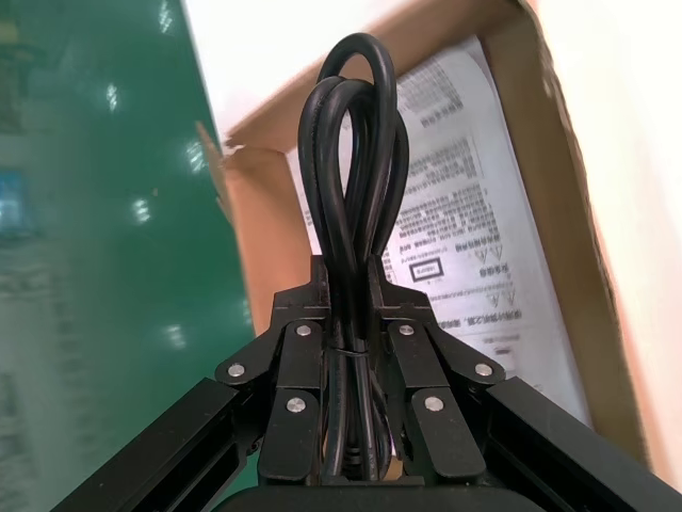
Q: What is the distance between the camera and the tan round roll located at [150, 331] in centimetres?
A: I can't tell, because I don't see any tan round roll.
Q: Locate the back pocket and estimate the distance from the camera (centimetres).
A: This image doesn't seem to have a back pocket in it.
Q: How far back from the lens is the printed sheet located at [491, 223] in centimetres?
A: 23 cm
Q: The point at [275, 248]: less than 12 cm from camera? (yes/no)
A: No
